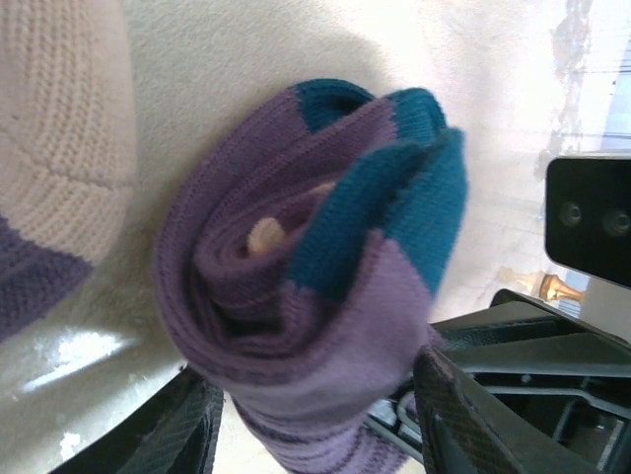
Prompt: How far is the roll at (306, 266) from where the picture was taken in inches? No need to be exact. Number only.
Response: 3

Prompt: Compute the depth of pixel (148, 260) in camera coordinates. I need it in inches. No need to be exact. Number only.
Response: 4

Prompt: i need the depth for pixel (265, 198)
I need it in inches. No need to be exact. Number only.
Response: 4

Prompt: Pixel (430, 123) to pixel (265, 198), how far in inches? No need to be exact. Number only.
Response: 2

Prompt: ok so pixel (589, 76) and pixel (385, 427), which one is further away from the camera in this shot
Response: pixel (589, 76)

